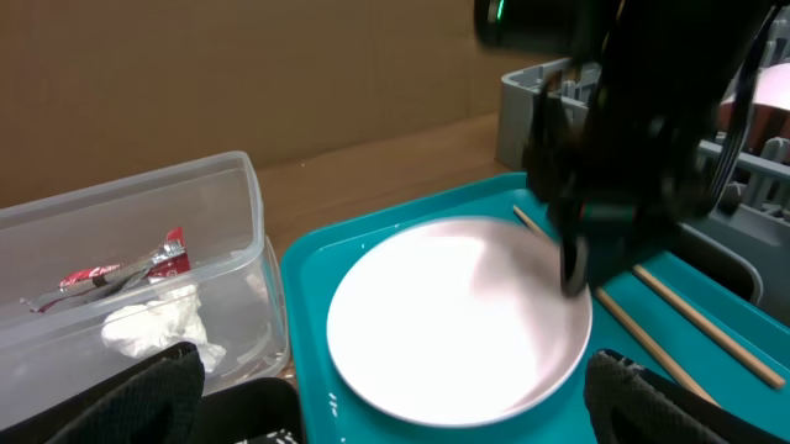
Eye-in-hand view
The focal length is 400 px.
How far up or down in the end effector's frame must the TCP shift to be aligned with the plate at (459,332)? Down by 5.1 inches.
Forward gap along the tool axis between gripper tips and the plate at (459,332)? 6.3 inches.
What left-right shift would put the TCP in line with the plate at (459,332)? Right by 1.9 inches.
